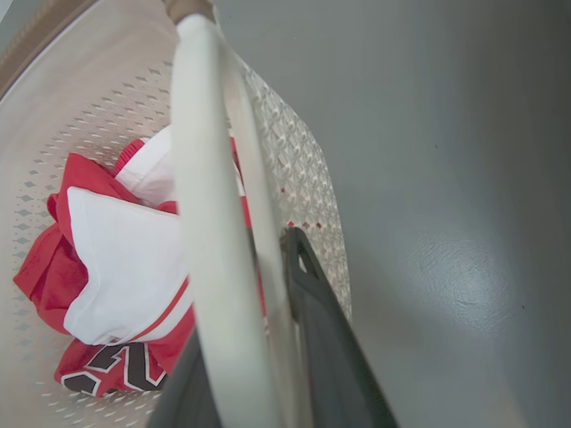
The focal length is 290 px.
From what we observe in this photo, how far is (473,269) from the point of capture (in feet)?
0.582

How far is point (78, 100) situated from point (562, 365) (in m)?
0.317

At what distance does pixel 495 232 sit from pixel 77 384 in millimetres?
305

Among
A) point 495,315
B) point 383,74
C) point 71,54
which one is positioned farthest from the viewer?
point 383,74

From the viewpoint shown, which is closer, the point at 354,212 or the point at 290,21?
the point at 354,212

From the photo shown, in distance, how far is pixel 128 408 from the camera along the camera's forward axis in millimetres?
197

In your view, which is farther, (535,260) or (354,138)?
(354,138)

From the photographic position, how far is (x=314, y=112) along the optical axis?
0.230 metres

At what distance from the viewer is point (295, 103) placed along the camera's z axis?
238 millimetres

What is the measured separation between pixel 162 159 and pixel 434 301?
19.7 centimetres

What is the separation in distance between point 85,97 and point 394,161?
20.6cm

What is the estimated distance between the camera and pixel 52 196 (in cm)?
22.5

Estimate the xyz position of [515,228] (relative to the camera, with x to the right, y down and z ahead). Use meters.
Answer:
(0.130, 0.008, 0.171)

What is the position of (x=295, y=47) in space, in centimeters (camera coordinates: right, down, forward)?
(0.9, -14.0, 24.3)

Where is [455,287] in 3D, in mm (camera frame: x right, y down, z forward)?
(101, 44, 180)

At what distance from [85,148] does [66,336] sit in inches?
6.24

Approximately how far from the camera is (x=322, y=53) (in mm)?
233

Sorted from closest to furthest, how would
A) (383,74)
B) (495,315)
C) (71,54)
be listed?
(71,54), (495,315), (383,74)

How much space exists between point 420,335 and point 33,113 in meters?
0.284

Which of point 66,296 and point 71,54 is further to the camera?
point 66,296

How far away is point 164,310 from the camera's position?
0.186 metres

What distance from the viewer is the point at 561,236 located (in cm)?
16.3

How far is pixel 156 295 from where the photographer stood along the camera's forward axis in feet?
0.613
